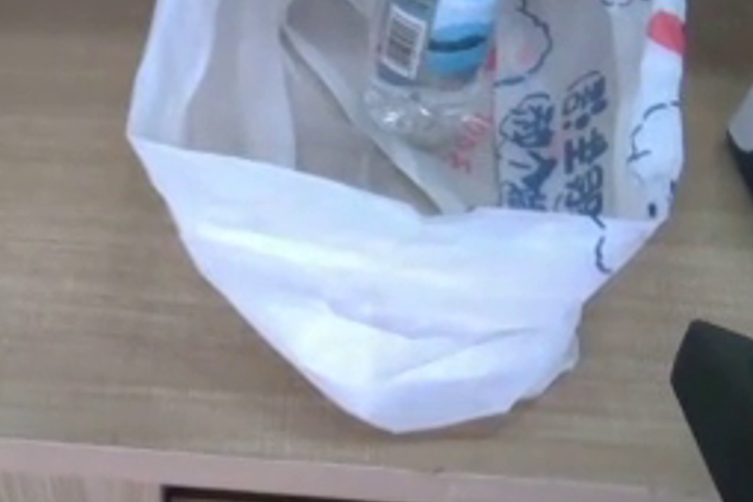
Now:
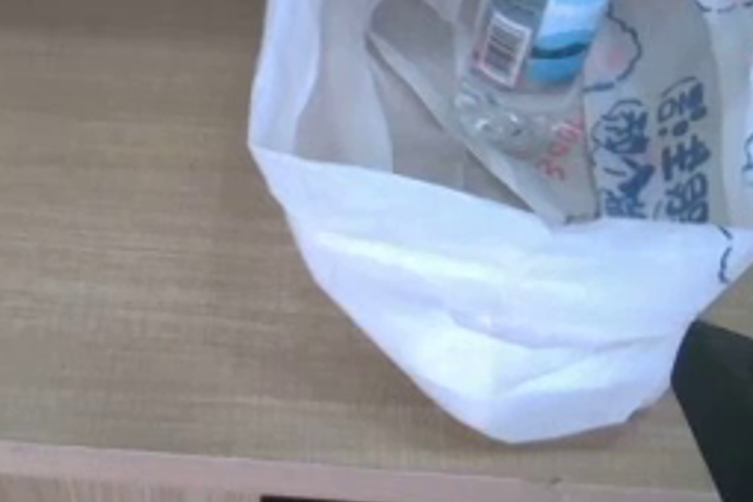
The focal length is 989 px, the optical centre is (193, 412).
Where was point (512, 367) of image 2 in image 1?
[392, 357]
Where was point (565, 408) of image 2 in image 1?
[446, 398]
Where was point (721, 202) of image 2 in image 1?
[613, 193]
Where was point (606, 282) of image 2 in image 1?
[482, 271]
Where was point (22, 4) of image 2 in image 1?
out of view
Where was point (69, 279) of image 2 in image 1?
out of view
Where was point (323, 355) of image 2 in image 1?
[216, 346]
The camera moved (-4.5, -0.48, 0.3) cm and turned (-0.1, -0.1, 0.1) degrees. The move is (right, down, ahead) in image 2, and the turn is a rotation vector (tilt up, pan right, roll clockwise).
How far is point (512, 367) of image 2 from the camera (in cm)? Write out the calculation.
Same point in image 1: (392, 357)
Lens distortion: small
Corrected for the turn = (392, 357) rotated by (0.1, 0.1, -0.1) degrees = (394, 355)
Shift in x = 394 − 512 = -118 px
Pixels from centre = 394 − 193 = 201 px
Depth = (focal length × move right − pixels from centre × move ahead) ÷ shift = (989 × (-4.5) − 201 × 0.3) ÷ (-118) = (-4450.5 − 60.3) ÷ (-118) = -4510.8 ÷ (-118) = 38.2 cm
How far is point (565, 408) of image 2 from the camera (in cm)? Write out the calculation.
Same point in image 1: (446, 398)
Lens distortion: small
Corrected for the turn = (446, 398) rotated by (0.1, 0.1, -0.1) degrees = (448, 396)
Shift in x = 448 − 565 = -117 px
Pixels from centre = 448 − 193 = 255 px
Depth = (focal length × move right − pixels from centre × move ahead) ÷ shift = (989 × (-4.5) − 255 × 0.3) ÷ (-117) = (-4450.5 − 76.5) ÷ (-117) = -4527 ÷ (-117) = 38.7 cm
